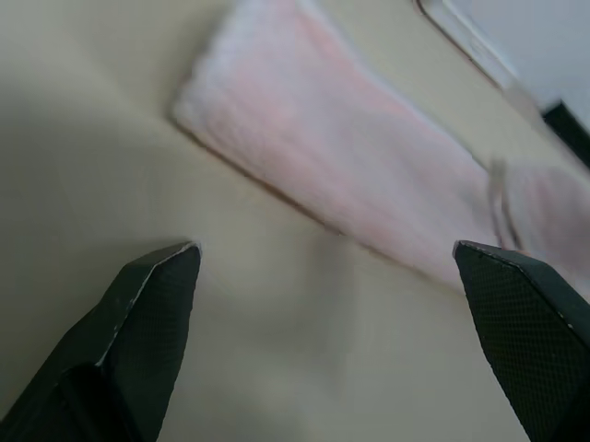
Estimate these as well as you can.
Prompt: Is the surface at (565, 390) nearer the camera than the surface at (404, 273) is? Return a boolean.
Response: True

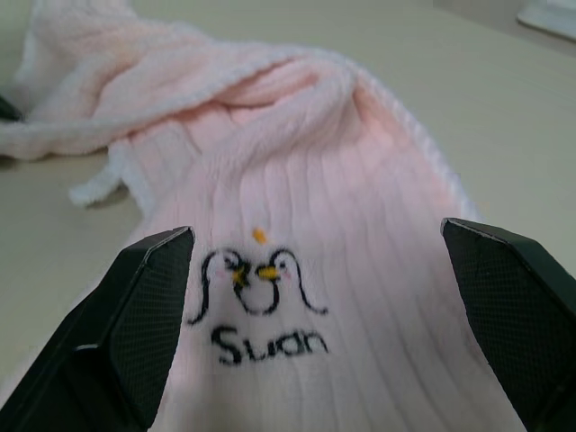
Prompt: Is the surface at (235, 211) nearer the camera than the surface at (437, 389) is? Return a boolean.
Response: False

